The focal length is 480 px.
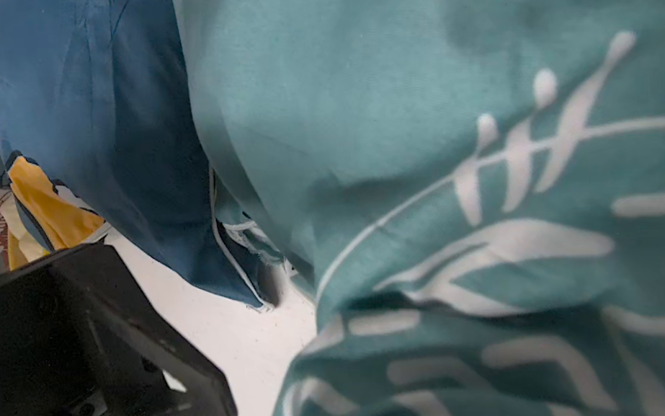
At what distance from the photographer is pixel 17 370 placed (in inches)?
5.56

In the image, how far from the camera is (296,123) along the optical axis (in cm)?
13.5

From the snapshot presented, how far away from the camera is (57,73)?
1.122ft

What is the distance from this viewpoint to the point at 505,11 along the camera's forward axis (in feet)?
0.277

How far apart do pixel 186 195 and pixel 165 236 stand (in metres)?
0.032

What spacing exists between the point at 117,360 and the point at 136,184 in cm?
20.2

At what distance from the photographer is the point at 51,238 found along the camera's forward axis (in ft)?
1.678

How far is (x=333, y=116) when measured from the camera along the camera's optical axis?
0.120m

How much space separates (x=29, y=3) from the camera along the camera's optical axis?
0.352 m

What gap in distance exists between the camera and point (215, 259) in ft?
1.187

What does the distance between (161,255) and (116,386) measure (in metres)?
0.207

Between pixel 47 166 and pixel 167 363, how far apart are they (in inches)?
12.33

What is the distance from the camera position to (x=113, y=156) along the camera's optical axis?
1.080 ft

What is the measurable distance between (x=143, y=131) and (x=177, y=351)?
0.226 meters

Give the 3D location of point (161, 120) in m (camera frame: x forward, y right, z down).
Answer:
(0.329, -0.120, -0.057)

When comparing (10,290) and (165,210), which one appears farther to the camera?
(165,210)

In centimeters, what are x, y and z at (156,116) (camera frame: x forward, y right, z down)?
(32.8, -12.2, -5.9)

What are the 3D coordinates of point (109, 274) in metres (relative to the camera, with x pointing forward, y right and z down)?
(0.151, -0.071, 0.020)

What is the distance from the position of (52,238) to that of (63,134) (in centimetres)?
20.5
